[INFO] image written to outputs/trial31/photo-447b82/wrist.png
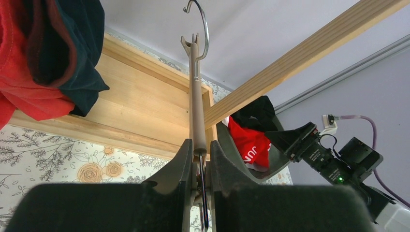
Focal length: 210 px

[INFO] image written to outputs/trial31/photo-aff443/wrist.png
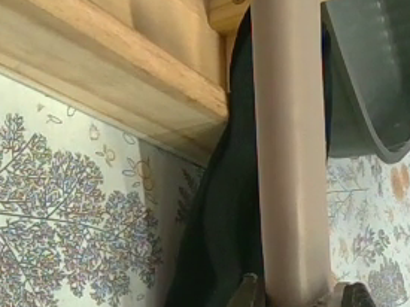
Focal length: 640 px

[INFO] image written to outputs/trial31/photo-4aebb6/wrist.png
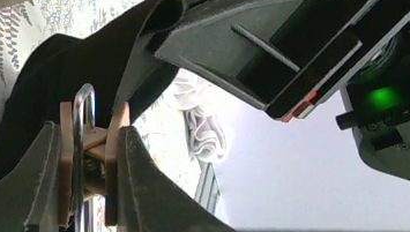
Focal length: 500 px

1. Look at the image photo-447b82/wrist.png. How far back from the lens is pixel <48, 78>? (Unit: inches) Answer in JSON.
{"answer_in": 7.7}
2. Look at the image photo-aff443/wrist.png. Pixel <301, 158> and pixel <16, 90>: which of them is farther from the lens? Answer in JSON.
{"answer": "pixel <16, 90>"}
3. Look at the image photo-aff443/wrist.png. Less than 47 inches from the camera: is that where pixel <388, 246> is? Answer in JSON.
{"answer": true}
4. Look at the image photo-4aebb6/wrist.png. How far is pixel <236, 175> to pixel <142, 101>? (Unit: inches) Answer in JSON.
{"answer_in": 27.4}
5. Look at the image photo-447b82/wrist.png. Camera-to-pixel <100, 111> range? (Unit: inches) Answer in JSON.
{"answer_in": 16.4}
